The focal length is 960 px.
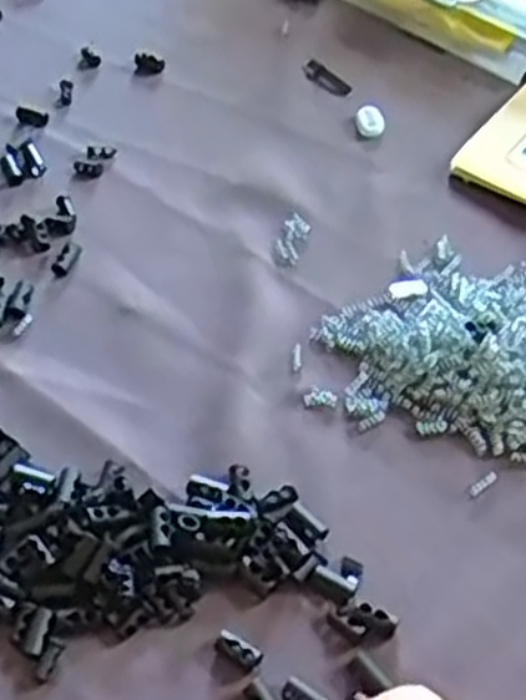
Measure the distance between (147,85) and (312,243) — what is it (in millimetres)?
172

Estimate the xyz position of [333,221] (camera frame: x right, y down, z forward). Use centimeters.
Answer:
(3.9, -7.1, 52.4)

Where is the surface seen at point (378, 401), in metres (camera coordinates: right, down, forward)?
(0.054, 0.024, 0.446)

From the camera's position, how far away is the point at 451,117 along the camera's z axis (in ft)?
1.867

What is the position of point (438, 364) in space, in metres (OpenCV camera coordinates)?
(0.082, 0.006, 0.446)

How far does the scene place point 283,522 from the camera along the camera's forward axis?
40.7 cm

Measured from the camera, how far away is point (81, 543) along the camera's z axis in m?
0.397

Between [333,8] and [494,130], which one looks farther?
[333,8]

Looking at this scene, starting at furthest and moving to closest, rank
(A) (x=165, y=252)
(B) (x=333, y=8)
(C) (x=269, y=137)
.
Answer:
(B) (x=333, y=8), (C) (x=269, y=137), (A) (x=165, y=252)

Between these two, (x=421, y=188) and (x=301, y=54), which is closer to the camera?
(x=421, y=188)

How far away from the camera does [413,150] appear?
552 millimetres

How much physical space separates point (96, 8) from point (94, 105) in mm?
105

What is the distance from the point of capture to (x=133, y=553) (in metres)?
0.398

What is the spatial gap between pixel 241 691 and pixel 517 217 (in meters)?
0.288

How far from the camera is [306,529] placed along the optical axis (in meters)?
0.405

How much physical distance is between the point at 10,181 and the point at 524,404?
0.313m

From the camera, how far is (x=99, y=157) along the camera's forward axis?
0.559m

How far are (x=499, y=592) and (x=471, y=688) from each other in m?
0.040

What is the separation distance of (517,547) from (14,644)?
0.684 feet

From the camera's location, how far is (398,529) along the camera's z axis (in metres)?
0.409

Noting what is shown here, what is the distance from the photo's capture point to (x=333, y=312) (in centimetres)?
47.9

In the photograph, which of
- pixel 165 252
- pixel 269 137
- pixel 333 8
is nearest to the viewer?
pixel 165 252
